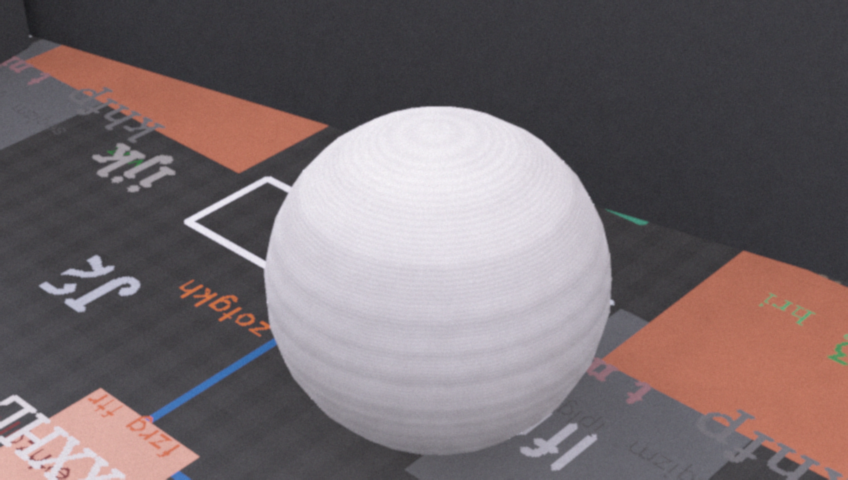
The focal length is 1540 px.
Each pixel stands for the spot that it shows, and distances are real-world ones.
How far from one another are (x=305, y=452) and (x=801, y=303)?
0.118 meters

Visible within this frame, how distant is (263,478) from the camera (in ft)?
0.987

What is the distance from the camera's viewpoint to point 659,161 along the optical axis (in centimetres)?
36.2

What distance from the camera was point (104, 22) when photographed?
44.4 centimetres

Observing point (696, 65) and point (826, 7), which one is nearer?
point (826, 7)

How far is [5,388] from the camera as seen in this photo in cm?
32.6

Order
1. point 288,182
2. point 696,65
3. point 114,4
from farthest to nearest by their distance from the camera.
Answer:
point 114,4 → point 288,182 → point 696,65

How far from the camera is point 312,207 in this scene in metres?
0.277

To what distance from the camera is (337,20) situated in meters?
0.395

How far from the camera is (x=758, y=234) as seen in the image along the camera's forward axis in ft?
1.173

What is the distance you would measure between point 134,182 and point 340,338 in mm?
140

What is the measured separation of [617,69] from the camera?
1.168 feet

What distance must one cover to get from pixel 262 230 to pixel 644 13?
4.14 inches

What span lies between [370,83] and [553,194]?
13.3 centimetres

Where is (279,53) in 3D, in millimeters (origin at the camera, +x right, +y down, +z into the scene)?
(-39, -50, 412)

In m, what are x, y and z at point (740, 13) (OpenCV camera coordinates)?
(0.068, -0.049, 0.331)

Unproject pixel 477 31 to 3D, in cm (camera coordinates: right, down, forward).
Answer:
(1.3, -5.1, 37.2)

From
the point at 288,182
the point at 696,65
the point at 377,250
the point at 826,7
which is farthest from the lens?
the point at 288,182

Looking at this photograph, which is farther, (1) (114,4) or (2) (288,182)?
(1) (114,4)

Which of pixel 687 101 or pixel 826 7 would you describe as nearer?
pixel 826 7

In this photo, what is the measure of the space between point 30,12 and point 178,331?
161 mm

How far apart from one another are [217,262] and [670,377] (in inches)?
4.35

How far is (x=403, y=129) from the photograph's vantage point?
280mm
